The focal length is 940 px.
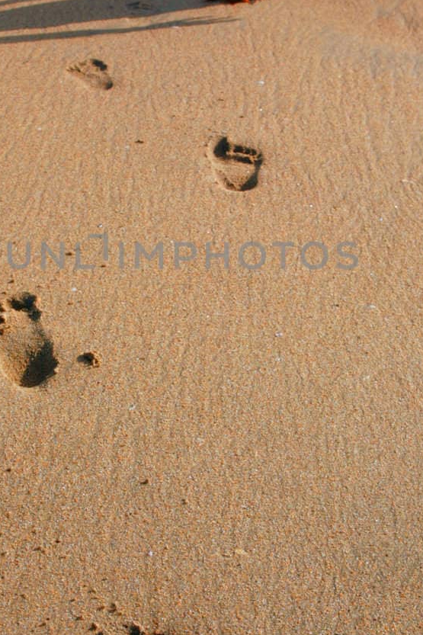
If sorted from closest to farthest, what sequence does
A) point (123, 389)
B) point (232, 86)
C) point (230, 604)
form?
1. point (230, 604)
2. point (123, 389)
3. point (232, 86)

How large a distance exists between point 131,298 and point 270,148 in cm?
85

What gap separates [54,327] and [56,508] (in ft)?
1.91

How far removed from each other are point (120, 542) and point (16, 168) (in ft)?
4.85

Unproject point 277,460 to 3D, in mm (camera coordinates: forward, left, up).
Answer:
(2114, -145, -317)

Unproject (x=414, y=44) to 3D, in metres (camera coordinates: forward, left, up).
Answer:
(3.64, -0.80, 1.07)

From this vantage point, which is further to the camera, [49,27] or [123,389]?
[49,27]

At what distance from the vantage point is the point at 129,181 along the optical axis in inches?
116

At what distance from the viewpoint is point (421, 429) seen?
2.18 meters

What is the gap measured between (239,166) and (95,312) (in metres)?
0.81

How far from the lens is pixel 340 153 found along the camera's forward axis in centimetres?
304

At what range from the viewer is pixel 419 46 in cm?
362

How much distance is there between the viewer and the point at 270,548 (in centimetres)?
195

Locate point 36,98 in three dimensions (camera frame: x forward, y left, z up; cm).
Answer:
(335, 64, 80)

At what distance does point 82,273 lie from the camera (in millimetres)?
2614

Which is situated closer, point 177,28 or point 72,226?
point 72,226

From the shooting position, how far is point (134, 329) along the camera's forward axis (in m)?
2.45

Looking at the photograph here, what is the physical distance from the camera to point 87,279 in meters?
2.59

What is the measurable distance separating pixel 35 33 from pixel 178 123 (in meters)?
0.99

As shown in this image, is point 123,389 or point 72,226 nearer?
point 123,389

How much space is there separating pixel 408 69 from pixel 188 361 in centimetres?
172

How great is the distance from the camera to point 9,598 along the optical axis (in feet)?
6.10

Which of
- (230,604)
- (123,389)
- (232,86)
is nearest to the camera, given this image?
(230,604)
